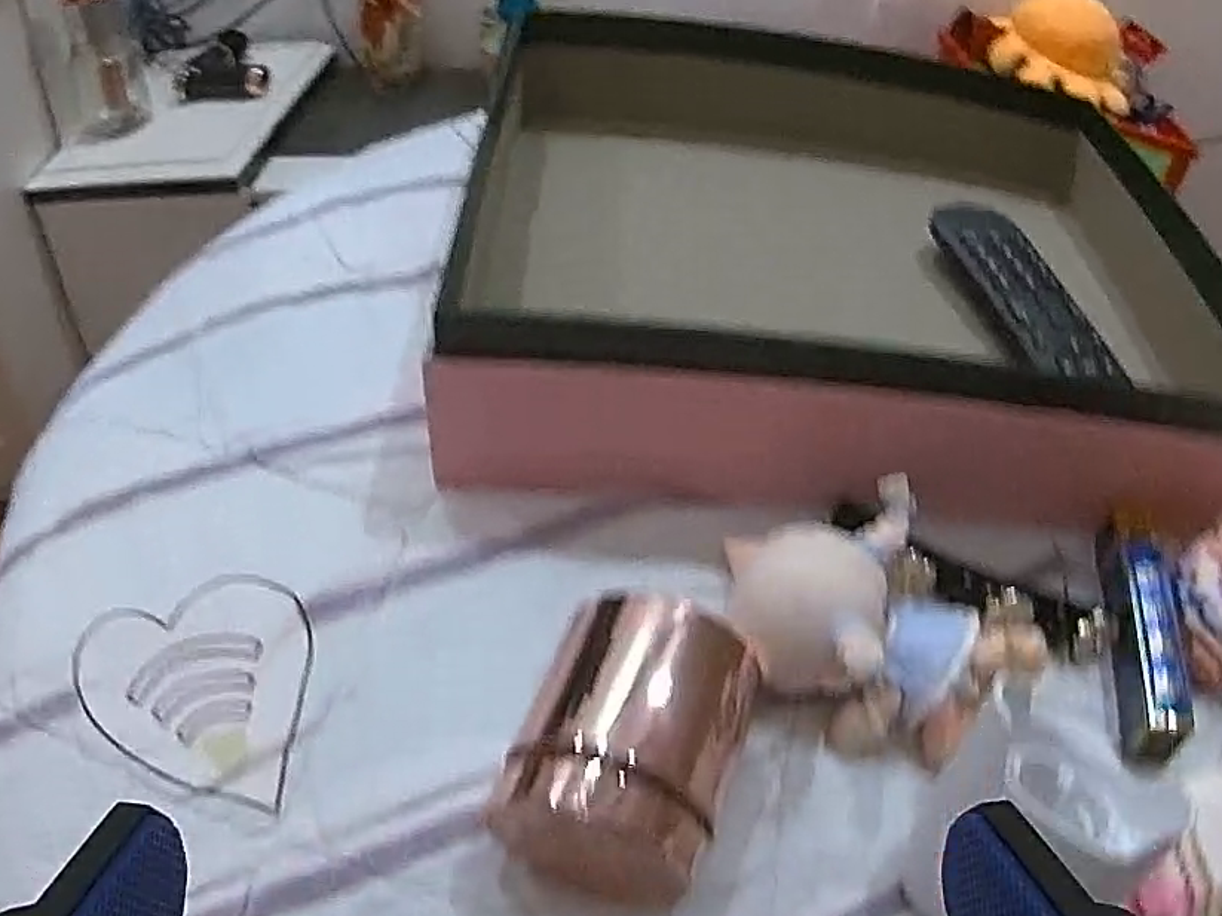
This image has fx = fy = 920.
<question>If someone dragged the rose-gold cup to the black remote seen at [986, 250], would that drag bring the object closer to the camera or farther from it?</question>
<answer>farther</answer>
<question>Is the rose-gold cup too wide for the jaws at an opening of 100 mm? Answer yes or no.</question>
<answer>No</answer>
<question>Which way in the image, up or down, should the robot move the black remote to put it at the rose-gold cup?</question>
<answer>down</answer>
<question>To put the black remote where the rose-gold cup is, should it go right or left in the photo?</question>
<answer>left</answer>
